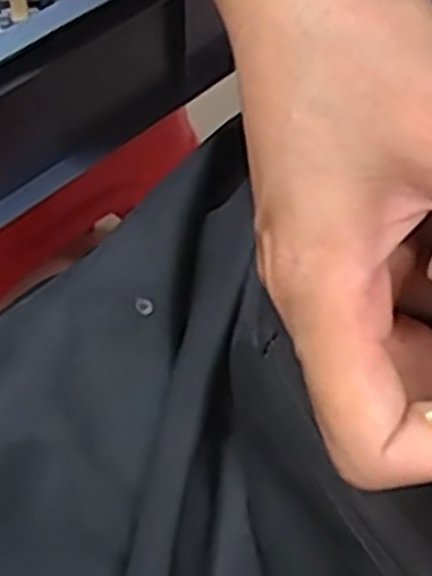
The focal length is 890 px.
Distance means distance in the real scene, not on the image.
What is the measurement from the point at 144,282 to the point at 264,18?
135 millimetres

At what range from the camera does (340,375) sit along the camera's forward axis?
0.178 metres

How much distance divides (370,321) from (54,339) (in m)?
0.139

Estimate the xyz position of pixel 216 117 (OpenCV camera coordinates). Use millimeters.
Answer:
(0, -123, 629)

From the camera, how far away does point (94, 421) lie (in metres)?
0.281

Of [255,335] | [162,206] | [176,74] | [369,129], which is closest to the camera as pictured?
[369,129]

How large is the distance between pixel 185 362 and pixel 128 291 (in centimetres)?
3.3

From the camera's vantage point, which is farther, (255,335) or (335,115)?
(255,335)

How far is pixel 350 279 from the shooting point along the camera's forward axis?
17.5 cm

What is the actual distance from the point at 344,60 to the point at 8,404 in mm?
160

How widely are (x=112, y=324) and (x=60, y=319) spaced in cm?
1.7

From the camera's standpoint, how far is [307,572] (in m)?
0.258

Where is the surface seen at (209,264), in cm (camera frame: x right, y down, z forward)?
(-0.2, -0.8, 29.7)

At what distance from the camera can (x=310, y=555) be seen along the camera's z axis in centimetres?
25.4

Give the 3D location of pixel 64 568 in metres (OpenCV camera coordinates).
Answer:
(-0.044, 0.079, 0.272)

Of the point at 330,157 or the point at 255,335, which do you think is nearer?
the point at 330,157

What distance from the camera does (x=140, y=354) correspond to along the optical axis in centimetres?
28.8

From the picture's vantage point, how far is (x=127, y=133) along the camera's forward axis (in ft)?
1.761

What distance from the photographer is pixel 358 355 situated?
178 millimetres

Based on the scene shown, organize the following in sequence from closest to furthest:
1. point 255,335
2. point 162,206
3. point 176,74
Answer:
point 255,335
point 162,206
point 176,74

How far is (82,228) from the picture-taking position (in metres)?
0.608

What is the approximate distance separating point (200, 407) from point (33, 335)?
6.0 cm

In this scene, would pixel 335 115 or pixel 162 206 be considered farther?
pixel 162 206
